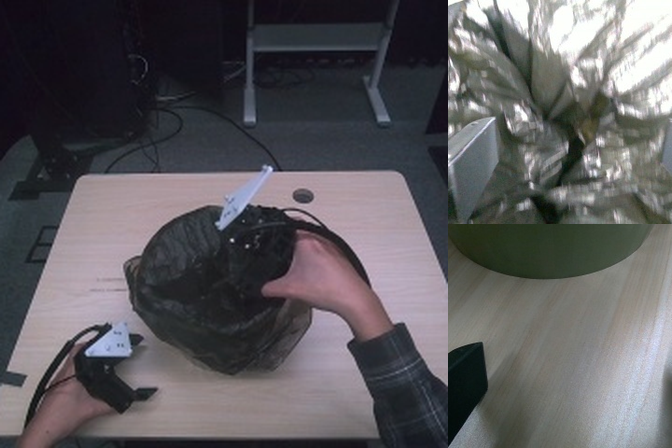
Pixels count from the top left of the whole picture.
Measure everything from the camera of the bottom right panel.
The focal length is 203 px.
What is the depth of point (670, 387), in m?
0.097
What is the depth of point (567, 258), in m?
0.102
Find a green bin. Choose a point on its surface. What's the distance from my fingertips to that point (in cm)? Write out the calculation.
Where the fingertips would meet: at (583, 349), depth ≈ 11.4 cm
Green bin: at (546, 247), depth ≈ 9.5 cm
Ahead = object depth - fingertip depth = 9.5 - 11.4 = -1.9 cm
Right of the fingertips ≈ -1.9 cm
Down from the fingertips ≈ -4.9 cm
Distance = √(ahead² + right² + down²) = √((-1.9)² + (-1.9)² + (-4.9)²) = 5.6 cm
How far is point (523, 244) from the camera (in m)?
0.094
